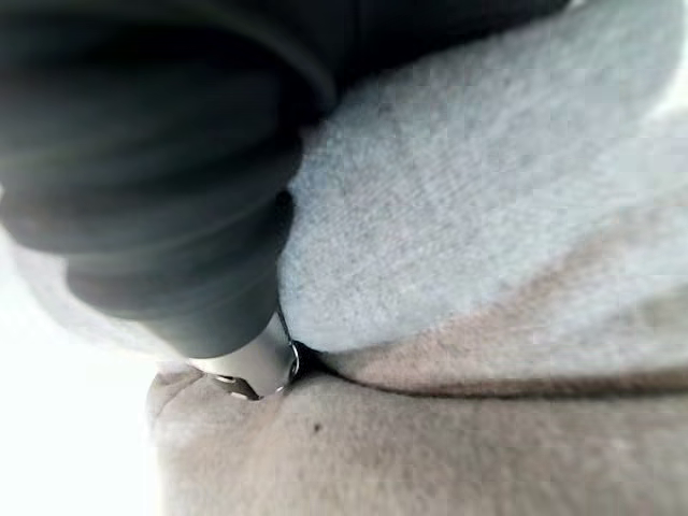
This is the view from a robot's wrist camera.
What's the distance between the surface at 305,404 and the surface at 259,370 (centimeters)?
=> approx. 1.3 centimeters
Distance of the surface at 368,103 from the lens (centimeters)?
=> approx. 5.3 centimeters
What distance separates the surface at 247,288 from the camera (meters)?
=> approx. 0.063 meters
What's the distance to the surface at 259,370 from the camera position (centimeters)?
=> approx. 7.7 centimeters
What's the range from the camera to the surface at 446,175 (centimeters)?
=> approx. 5.3 centimeters
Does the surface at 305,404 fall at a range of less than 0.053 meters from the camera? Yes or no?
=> no
